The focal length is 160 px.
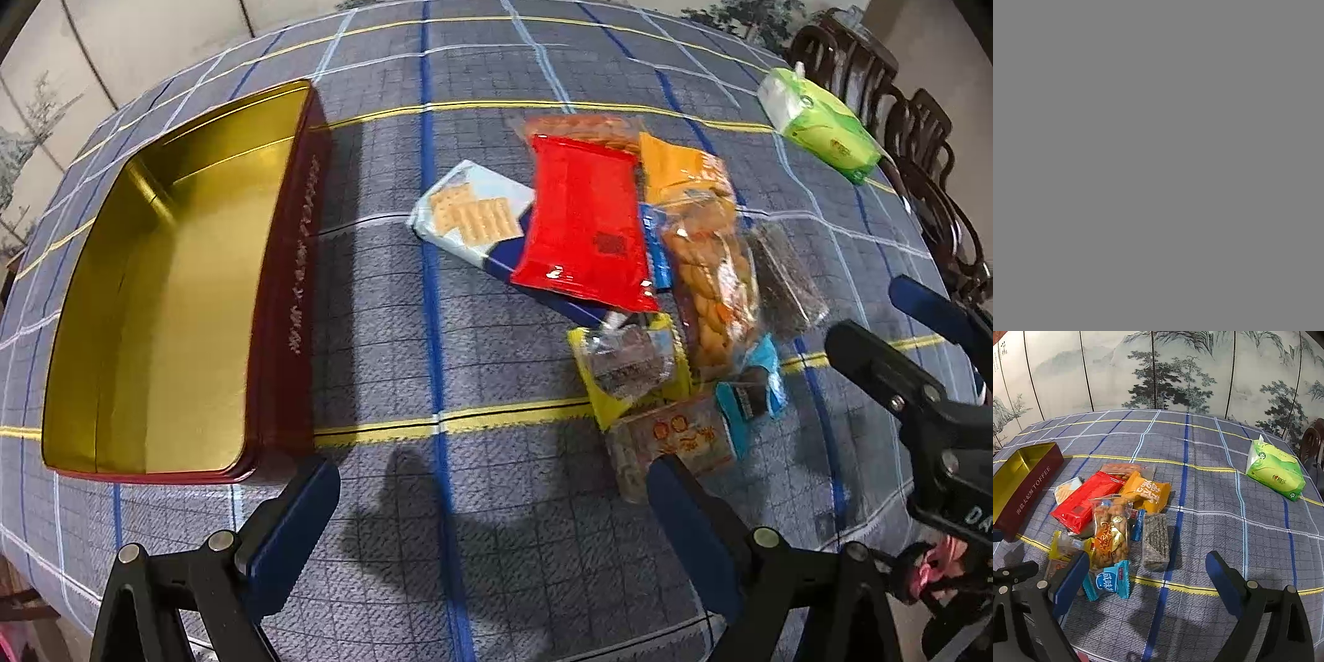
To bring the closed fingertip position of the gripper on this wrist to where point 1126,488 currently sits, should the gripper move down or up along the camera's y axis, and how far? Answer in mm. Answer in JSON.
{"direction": "up", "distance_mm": 57}

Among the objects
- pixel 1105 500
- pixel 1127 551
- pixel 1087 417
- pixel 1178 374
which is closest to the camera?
pixel 1127 551

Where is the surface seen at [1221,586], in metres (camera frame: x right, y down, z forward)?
(0.040, 0.054, 0.080)

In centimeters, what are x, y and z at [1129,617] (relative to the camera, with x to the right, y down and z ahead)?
(-2.8, 12.9, 12.8)

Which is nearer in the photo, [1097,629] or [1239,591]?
[1239,591]

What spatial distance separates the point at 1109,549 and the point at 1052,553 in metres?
0.084

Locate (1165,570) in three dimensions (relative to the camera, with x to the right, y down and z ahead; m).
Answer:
(0.009, 0.086, 0.168)

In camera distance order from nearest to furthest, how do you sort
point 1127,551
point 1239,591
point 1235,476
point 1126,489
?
point 1239,591
point 1127,551
point 1126,489
point 1235,476

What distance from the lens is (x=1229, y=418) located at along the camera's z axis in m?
0.944

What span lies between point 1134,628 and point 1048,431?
677 mm

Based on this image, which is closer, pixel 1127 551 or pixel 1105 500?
pixel 1127 551

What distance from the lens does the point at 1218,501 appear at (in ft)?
0.776

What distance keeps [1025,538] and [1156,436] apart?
35.7 centimetres

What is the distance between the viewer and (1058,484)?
26.1 cm

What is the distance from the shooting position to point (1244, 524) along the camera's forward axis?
20.8 centimetres

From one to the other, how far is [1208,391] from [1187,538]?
1007 mm

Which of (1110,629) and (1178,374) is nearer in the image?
(1110,629)

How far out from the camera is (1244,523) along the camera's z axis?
0.210m

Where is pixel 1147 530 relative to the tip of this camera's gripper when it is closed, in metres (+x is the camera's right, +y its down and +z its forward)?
(-0.003, -0.009, 0.039)

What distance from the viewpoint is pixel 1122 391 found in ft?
2.840

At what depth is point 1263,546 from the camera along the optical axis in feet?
0.608

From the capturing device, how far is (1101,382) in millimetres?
826

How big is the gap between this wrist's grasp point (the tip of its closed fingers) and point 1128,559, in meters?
0.055

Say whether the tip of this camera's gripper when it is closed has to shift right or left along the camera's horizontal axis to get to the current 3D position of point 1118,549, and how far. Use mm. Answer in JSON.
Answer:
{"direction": "left", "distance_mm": 35}

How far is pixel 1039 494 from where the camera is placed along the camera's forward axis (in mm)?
245

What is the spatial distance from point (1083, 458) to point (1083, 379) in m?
0.974

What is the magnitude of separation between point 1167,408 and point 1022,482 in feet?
3.196
